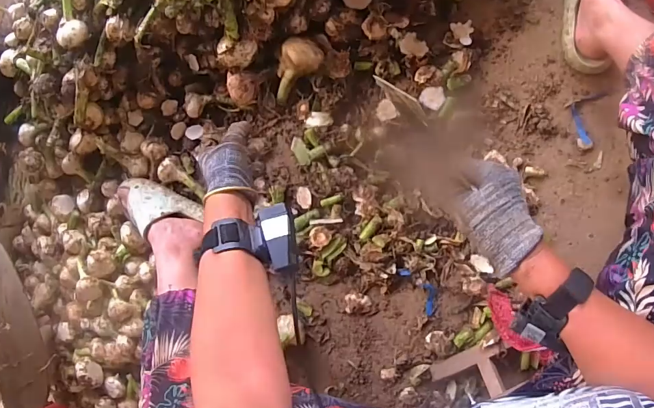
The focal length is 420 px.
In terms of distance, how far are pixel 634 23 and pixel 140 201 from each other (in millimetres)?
796

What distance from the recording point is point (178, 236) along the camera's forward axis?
671 millimetres

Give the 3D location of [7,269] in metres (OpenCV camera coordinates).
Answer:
(-0.651, 0.144, 0.664)

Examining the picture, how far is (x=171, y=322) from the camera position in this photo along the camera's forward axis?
0.554 meters

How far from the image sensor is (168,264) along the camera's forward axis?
63.9cm

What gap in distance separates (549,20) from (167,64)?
65.1 centimetres

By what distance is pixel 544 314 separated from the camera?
313 mm

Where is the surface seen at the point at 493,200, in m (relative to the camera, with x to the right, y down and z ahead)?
(0.136, -0.002, 0.327)

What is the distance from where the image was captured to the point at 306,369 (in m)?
0.740

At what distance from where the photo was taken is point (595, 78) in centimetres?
53.6

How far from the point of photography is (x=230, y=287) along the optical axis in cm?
38.0

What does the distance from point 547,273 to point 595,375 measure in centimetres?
10.2

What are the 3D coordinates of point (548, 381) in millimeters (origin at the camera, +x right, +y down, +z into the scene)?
(230, 197, 377)

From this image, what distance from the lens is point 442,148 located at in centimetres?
60.4

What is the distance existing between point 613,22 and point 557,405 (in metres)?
0.455

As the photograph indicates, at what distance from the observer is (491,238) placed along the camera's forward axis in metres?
0.324
